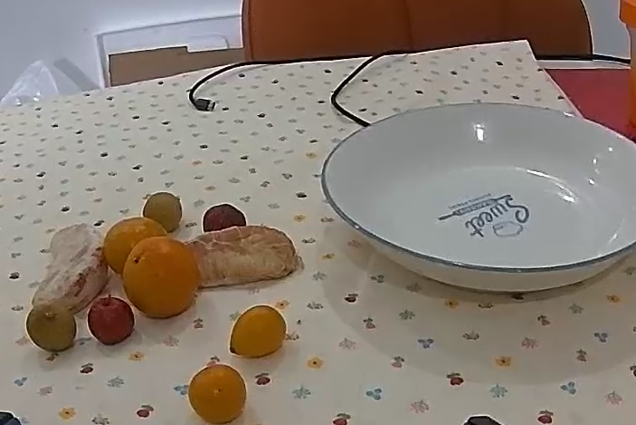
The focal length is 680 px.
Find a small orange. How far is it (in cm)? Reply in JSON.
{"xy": [160, 275], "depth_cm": 33.9}
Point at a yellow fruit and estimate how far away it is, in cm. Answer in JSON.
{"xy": [215, 393], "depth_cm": 27.9}
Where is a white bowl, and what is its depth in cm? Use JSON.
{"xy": [481, 197], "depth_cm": 40.1}
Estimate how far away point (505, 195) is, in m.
0.398
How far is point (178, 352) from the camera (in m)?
0.329
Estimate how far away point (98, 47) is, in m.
1.889
